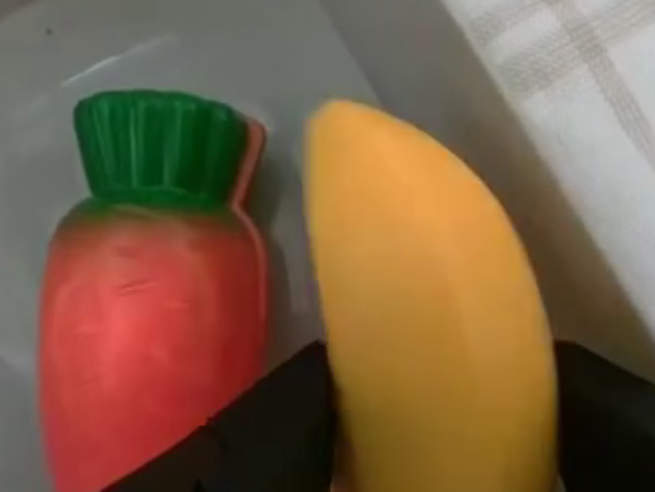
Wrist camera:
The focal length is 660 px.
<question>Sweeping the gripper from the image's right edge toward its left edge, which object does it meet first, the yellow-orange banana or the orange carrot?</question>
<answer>The yellow-orange banana</answer>
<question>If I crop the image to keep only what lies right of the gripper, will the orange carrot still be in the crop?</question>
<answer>No</answer>
